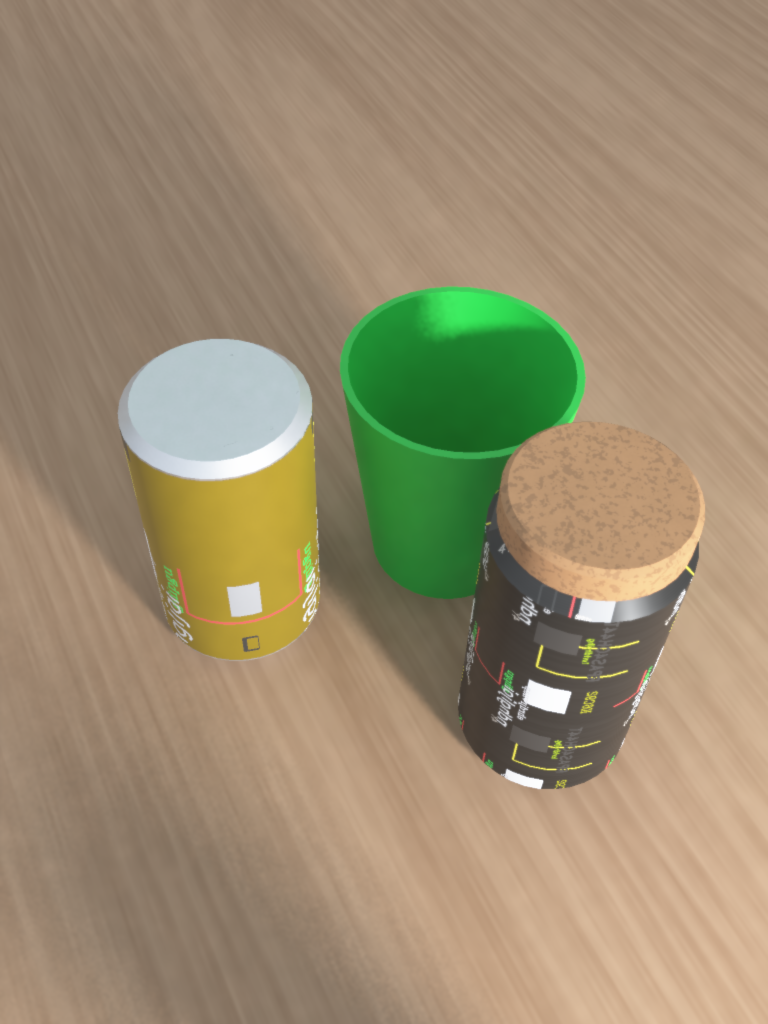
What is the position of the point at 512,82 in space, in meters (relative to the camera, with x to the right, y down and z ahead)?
(0.086, -0.286, 0.727)

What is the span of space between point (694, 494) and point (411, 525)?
0.422ft

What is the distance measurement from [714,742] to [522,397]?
0.16m

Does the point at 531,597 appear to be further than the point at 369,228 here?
No

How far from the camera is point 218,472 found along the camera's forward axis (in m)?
0.35

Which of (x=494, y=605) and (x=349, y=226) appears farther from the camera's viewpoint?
(x=349, y=226)

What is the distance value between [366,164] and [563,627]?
16.73 inches

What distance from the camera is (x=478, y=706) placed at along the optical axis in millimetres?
394

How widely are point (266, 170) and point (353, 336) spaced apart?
0.29 metres

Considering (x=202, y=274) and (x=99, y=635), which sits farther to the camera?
(x=202, y=274)

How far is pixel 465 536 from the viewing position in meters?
0.42

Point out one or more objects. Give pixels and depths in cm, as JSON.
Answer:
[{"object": "can", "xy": [226, 494], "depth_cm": 36.0}, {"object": "jar", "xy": [575, 598], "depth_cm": 31.9}]

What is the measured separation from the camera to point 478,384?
0.46 m

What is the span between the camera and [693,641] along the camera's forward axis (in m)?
0.46

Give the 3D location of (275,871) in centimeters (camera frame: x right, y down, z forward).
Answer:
(-3.9, 12.9, 39.3)

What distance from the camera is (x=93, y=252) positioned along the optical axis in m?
0.61

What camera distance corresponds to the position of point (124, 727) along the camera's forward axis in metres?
0.43

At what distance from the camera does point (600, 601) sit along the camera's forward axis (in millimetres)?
318
